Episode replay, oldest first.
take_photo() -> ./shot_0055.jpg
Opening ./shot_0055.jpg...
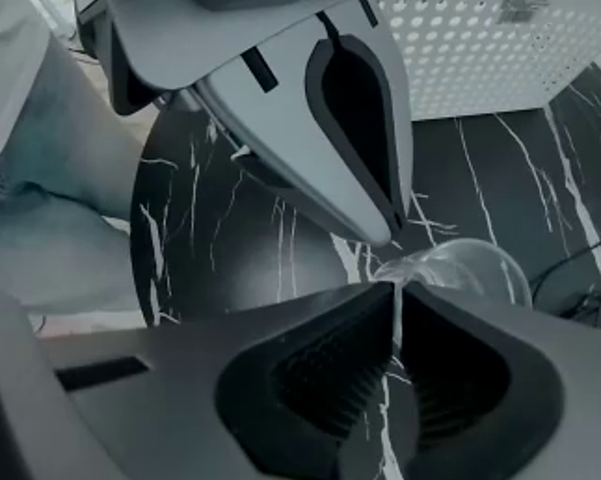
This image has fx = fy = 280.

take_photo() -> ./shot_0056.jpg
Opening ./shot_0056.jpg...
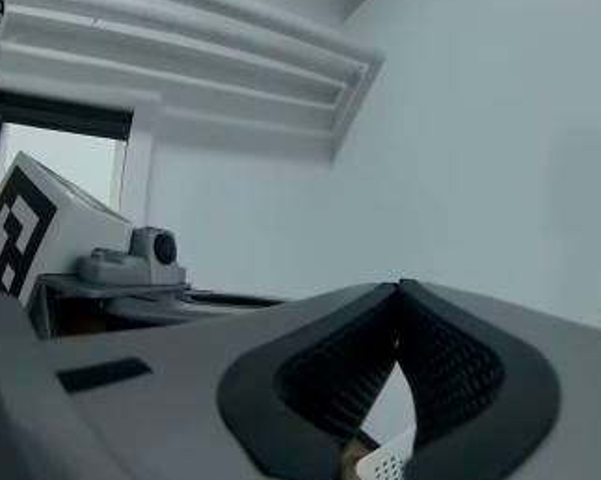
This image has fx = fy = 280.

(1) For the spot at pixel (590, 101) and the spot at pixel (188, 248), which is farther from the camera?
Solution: The spot at pixel (188, 248) sits farther back.
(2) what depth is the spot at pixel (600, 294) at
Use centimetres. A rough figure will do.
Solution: 43 cm, roughly.
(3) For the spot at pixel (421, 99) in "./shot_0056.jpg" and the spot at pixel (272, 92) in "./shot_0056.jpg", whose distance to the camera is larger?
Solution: That would be the spot at pixel (272, 92) in "./shot_0056.jpg".
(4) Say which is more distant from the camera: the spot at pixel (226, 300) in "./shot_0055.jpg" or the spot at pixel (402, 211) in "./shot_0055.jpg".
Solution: The spot at pixel (226, 300) in "./shot_0055.jpg" is farther.
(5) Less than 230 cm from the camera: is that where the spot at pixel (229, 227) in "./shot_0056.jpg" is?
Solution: yes
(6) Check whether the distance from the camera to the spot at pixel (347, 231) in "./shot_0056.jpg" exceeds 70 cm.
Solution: yes
